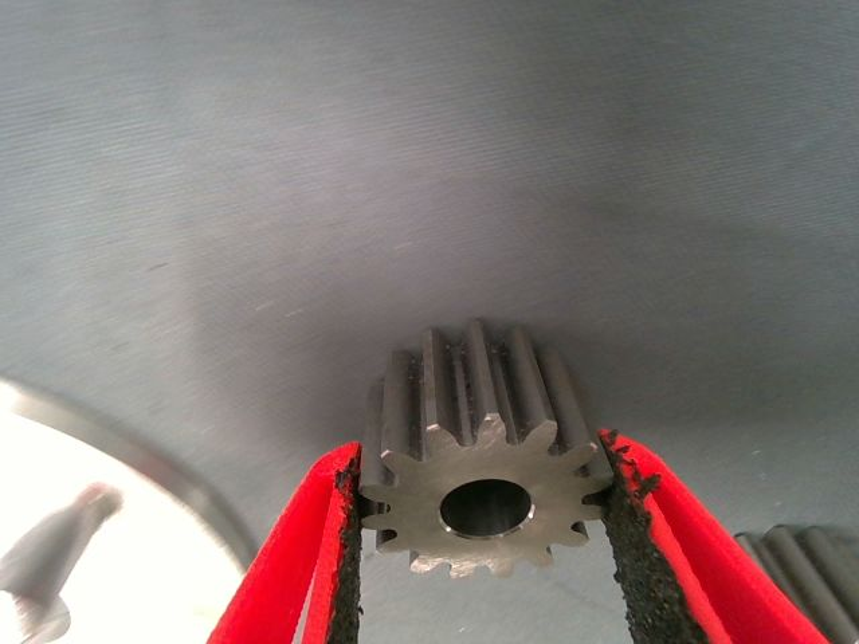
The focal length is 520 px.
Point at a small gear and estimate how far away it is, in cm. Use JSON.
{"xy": [485, 463], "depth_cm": 7.8}
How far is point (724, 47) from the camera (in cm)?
7.5
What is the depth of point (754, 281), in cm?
9.7
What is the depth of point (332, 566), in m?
0.067
